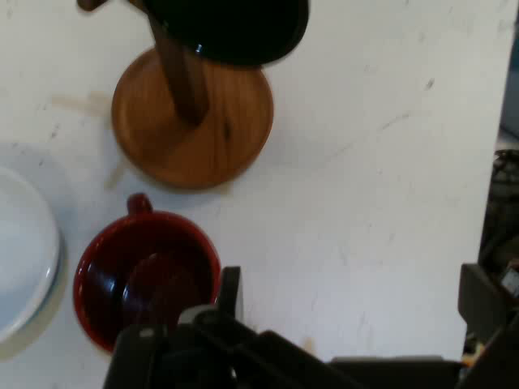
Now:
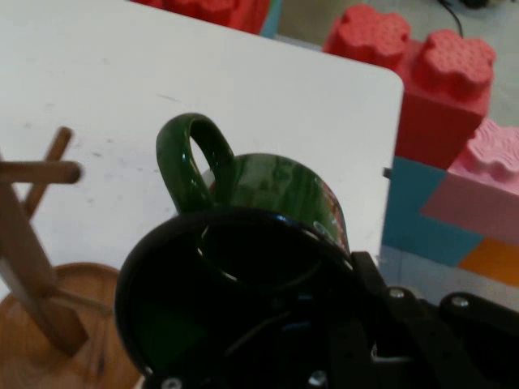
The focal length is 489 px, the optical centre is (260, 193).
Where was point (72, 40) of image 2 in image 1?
out of view
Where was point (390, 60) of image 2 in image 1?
out of view
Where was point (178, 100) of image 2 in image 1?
out of view
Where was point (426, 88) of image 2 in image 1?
out of view
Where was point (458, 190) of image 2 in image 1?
out of view
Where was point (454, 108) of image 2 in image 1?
out of view
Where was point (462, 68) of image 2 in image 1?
out of view
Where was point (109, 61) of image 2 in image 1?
out of view
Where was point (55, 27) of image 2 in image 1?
out of view
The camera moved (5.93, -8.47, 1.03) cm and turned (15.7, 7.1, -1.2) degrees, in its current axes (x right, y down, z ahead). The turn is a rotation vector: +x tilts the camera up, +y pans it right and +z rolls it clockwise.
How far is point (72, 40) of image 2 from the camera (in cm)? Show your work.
Same point in image 1: out of view, so can't triangulate
Depth by eye: about 67.1 cm
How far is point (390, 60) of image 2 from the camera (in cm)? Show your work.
Same point in image 1: out of view, so can't triangulate
Depth by eye: about 82.0 cm
